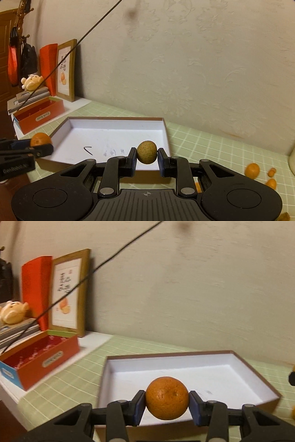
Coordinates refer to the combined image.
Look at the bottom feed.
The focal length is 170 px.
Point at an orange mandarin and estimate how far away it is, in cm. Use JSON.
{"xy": [166, 397], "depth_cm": 13.3}
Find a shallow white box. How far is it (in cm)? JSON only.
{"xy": [251, 372], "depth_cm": 36.6}
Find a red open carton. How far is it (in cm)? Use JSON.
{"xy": [39, 356], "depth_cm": 32.8}
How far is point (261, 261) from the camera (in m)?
0.389
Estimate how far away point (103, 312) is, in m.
0.632
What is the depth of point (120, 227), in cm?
46.8
